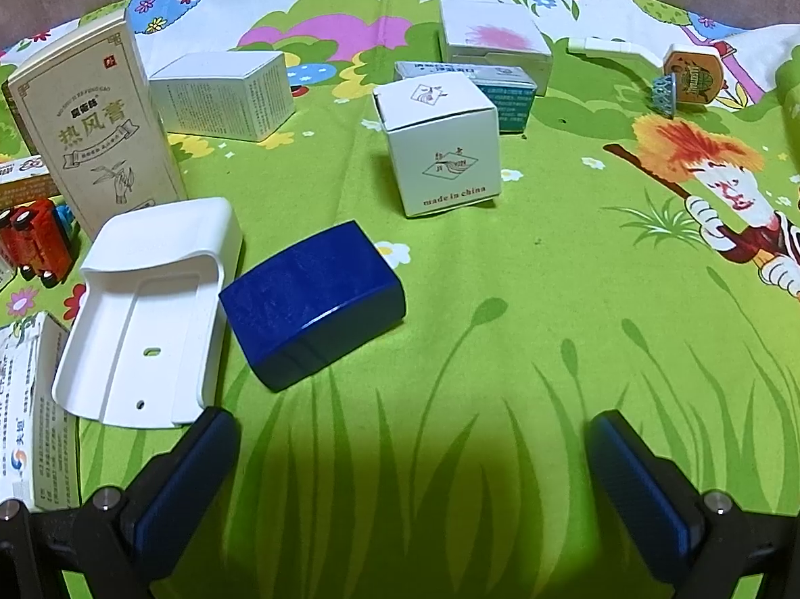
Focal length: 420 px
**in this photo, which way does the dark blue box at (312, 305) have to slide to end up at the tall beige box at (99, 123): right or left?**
Left

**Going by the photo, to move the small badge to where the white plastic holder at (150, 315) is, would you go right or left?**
Left

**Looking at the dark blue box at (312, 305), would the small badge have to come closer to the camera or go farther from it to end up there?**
Closer

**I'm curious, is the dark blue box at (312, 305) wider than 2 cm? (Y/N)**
Y

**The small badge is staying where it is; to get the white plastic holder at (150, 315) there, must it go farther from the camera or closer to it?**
Farther

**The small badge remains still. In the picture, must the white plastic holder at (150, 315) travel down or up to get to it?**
Up

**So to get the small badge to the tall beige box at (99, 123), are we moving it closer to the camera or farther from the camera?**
Closer

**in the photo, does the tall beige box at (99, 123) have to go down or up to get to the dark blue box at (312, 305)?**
Down

